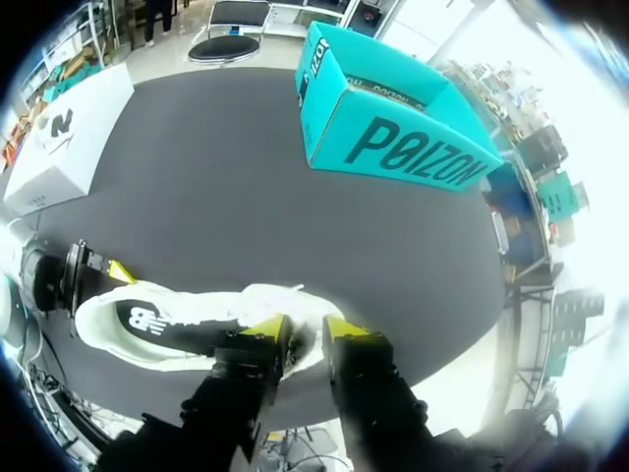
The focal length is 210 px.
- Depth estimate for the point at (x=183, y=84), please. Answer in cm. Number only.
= 30
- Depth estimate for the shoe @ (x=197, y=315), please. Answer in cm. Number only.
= 19
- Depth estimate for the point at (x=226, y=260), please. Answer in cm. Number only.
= 25
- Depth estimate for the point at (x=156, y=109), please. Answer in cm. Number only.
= 27
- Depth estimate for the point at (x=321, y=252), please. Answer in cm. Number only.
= 29
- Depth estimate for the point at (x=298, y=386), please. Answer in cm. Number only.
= 23
